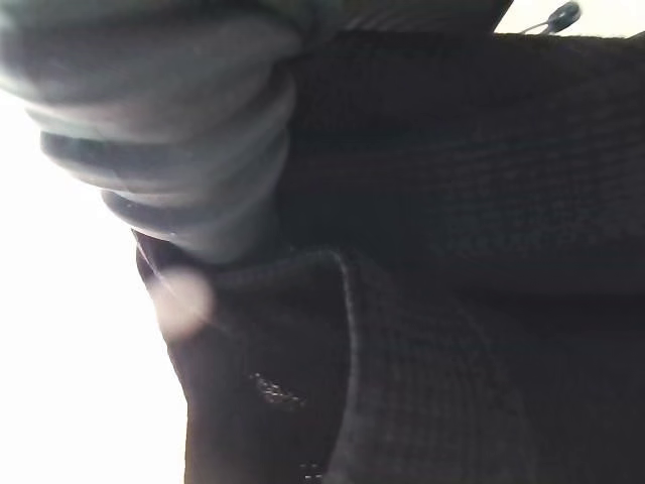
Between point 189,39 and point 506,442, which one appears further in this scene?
point 506,442

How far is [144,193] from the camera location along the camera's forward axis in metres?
0.067

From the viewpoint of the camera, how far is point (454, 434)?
0.060 metres

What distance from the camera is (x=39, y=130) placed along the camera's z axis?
0.213ft

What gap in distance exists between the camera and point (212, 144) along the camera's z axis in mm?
64

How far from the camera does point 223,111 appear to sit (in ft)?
0.204

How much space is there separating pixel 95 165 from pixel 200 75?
2.9 centimetres

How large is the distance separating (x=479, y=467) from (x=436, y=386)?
0.015m

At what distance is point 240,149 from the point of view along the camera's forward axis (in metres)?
0.067

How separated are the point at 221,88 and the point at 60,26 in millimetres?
25

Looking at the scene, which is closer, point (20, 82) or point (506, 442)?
point (20, 82)

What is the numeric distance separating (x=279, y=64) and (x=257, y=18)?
0.011 metres

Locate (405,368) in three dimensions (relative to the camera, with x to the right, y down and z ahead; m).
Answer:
(0.018, 0.021, 0.060)

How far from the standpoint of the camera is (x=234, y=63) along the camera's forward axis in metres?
0.057

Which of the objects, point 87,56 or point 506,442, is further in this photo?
point 506,442

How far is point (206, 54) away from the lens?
0.176 ft

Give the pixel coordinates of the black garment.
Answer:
(455, 252)

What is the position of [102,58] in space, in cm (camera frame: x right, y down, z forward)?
(-3.2, -3.0, 4.9)
